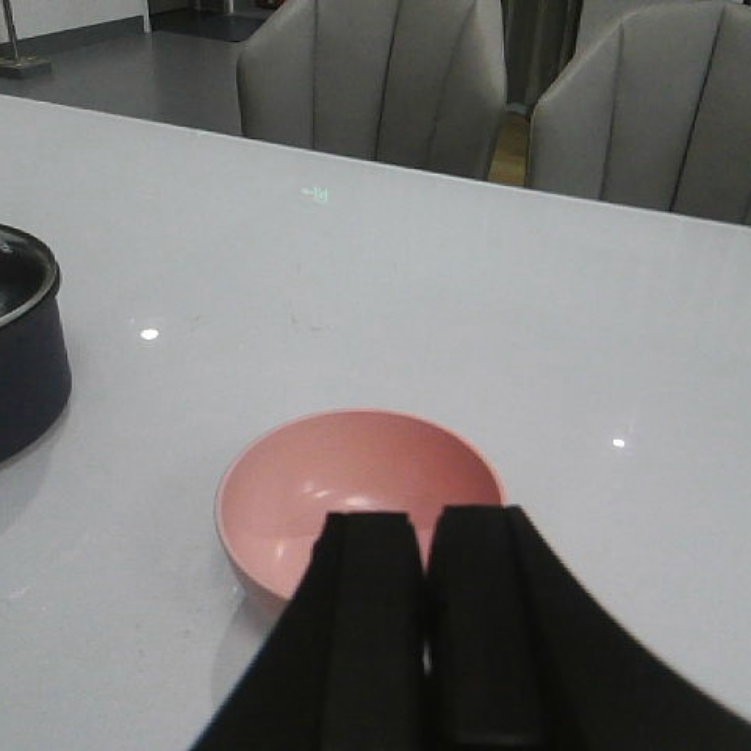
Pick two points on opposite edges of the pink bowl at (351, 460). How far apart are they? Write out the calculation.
Actual size: about 13.4 cm
Opposite edges: (220, 530), (478, 454)
Size in the image = sqrt((478 - 220)^2 + (530 - 454)^2) = 269 px
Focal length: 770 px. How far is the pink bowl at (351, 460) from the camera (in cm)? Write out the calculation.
Distance from the camera = focal length * actual size / size in the image = 770 * 13.4 / 269 = 38.4 cm
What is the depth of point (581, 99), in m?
1.176
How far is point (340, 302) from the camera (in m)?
0.638
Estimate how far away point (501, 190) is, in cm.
89.7
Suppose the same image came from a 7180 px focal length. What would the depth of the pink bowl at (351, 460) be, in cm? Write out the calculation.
Distance from the camera = focal length * actual size / size in the image = 7180 * 13.4 / 269 = 357.7 cm
